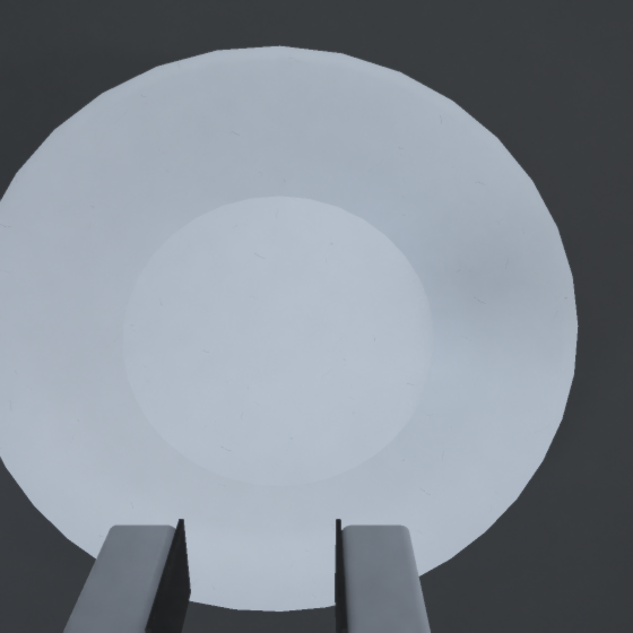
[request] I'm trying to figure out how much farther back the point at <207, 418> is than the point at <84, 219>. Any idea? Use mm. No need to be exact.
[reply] 29
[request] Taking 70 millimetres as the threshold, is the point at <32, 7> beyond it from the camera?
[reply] Yep
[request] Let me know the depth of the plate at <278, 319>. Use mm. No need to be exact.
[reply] 170
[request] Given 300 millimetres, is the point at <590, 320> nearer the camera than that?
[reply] Yep
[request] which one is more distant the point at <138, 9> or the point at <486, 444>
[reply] point at <486, 444>
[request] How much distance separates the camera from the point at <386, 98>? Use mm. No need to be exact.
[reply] 140
